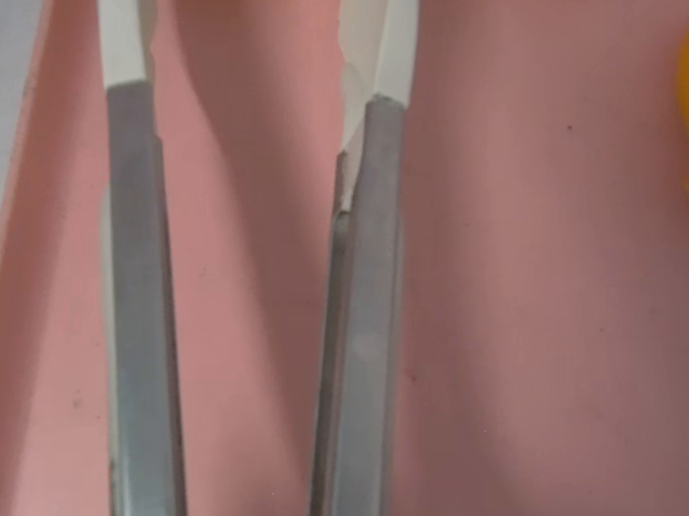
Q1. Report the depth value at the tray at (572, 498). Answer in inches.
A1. Close to 5.3 in.

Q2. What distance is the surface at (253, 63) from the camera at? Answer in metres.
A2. It's about 0.141 m away.

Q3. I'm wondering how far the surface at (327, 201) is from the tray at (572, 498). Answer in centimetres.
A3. Best guess: 7.4 cm.

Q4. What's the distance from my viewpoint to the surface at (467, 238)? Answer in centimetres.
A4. Its depth is about 14.2 cm.

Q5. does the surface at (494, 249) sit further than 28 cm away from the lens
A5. nope

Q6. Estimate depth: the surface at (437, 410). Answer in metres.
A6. Roughly 0.133 m from the viewpoint.

